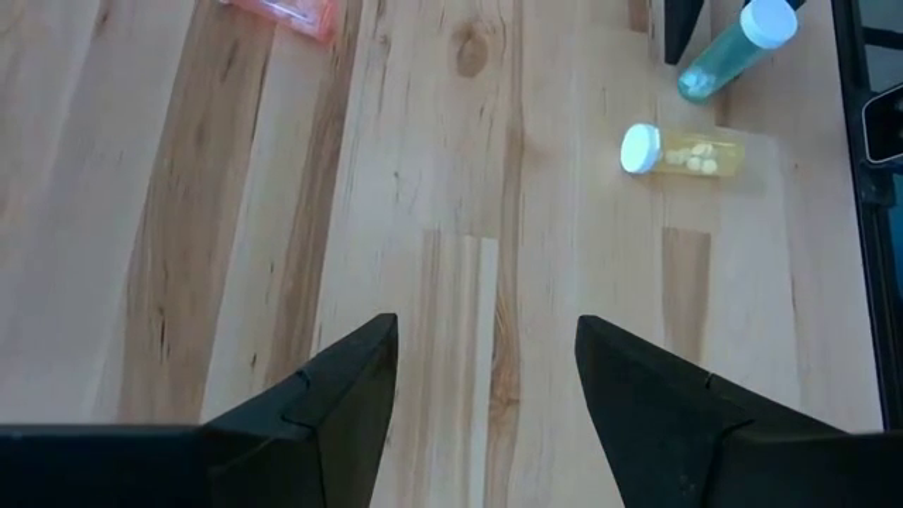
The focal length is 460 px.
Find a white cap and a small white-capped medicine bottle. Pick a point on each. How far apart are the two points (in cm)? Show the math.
White cap: at (769, 23), depth: about 22.2 cm
Small white-capped medicine bottle: at (659, 150), depth: about 24.1 cm
Gap across the image: about 7.4 cm
Depth gap = 24.1 - 22.2 = 1.9 cm
Straight-line distance = sqrt(gap across the image^2 + depth gap^2) = sqrt(7.4^2 + 1.9^2) = 7.6 cm
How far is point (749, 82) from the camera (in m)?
0.287
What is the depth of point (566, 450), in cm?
21.9
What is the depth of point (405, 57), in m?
0.253
